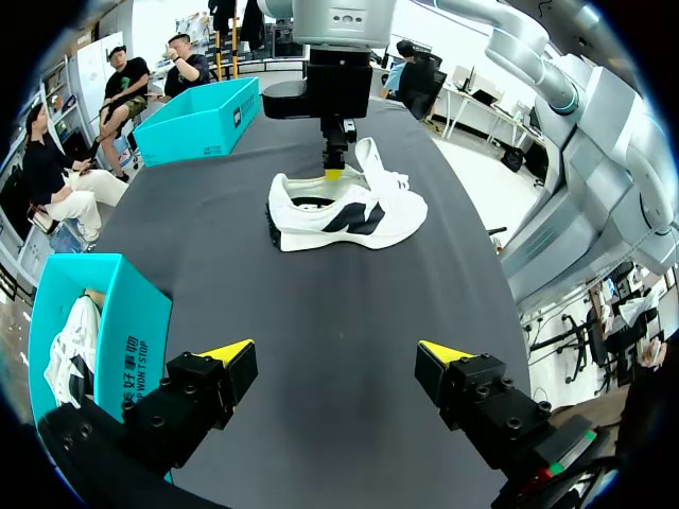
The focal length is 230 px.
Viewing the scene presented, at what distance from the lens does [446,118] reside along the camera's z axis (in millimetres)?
2804

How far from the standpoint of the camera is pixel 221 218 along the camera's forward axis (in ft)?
1.25

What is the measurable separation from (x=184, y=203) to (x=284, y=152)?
0.917 feet

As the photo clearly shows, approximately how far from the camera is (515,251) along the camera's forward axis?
61.0 centimetres

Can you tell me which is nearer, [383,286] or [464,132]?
[383,286]

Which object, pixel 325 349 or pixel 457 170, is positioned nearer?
pixel 325 349

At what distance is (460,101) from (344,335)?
3815 millimetres

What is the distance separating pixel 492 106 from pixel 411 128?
3.13 metres

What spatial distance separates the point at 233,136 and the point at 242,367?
0.62m

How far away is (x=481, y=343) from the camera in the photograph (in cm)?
31.7

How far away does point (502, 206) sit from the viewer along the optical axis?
1869mm

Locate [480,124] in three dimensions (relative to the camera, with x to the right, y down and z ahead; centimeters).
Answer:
(255.0, -242.6, 286.7)

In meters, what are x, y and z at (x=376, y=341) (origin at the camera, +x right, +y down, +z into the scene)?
(0.055, 0.118, 0.304)

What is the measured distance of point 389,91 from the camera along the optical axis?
193.3 centimetres

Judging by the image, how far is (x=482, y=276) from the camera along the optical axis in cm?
39.2

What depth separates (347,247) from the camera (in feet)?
1.26

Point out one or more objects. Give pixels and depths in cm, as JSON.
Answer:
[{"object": "sneaker", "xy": [350, 212], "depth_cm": 32.6}]

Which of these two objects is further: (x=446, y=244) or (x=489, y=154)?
(x=489, y=154)
